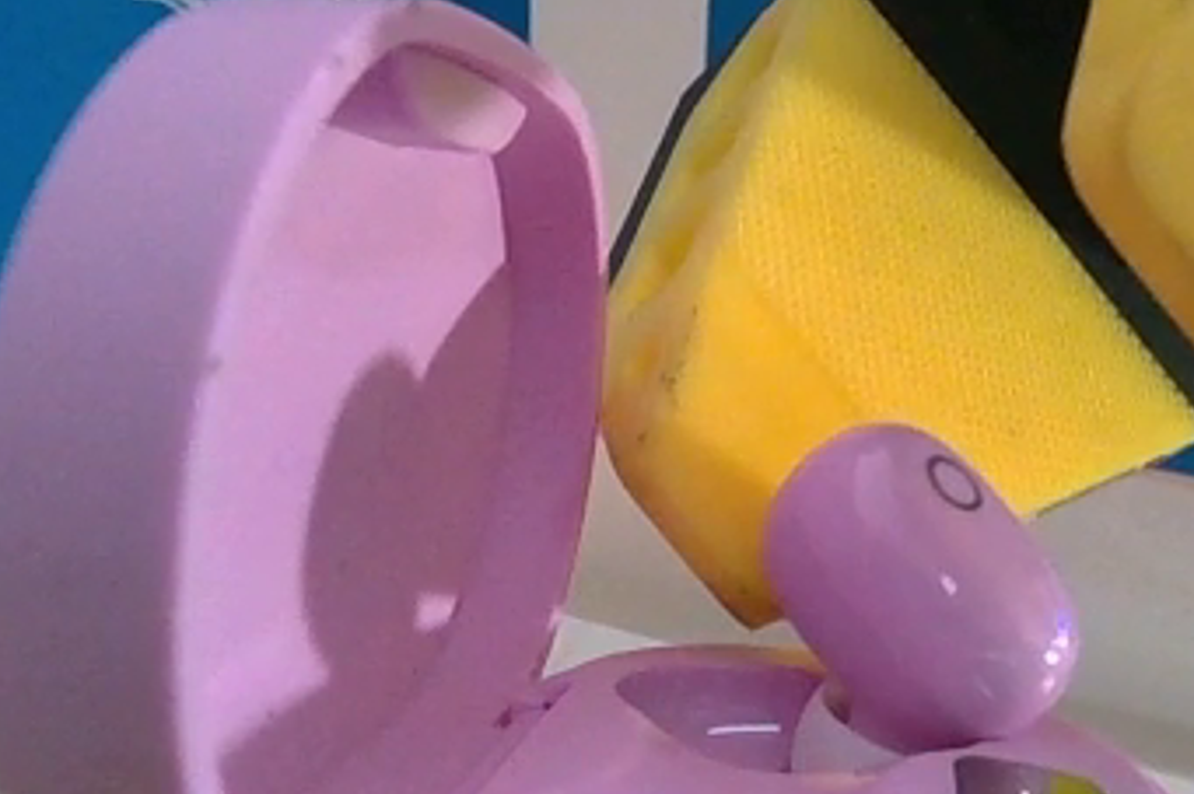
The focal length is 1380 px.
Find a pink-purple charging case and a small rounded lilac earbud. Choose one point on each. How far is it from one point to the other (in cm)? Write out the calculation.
Pink-purple charging case: pixel (194, 473), depth ≈ 4.1 cm
Small rounded lilac earbud: pixel (933, 613), depth ≈ 8.4 cm
Offset in the image plane ≈ 2.8 cm
Depth offset = 8.4 - 4.1 = 4.3 cm
Distance = √(offset in the image plane² + depth offset²) = √(2.8² + 4.3²) = 5.1 cm
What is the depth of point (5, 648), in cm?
4.2
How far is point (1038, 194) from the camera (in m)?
0.128
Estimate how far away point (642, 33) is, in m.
0.754
